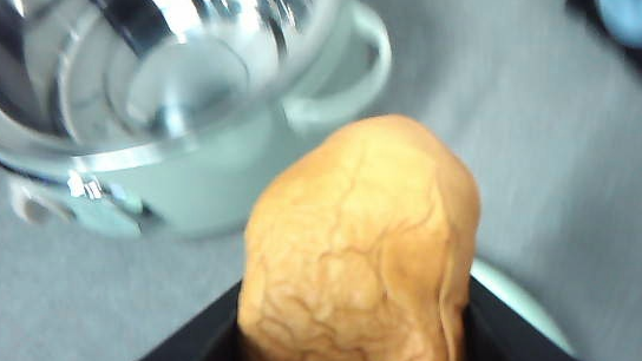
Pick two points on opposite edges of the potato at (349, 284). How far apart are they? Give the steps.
Physical size ≈ 4.2 cm
Opposite edges: (244, 276), (467, 294)
Size in the image = √((467 - 244)² + (294 - 276)²) = 224 px
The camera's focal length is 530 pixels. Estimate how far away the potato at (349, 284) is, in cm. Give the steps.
Depth = focal length × physical size / size in the image = 530 × 4.2 / 224 = 9.9 cm
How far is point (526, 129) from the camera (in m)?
0.382
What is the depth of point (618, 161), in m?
0.366
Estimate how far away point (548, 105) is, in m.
0.388
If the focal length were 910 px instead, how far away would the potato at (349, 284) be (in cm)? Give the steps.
Depth = focal length × physical size / size in the image = 910 × 4.2 / 224 = 17.1 cm
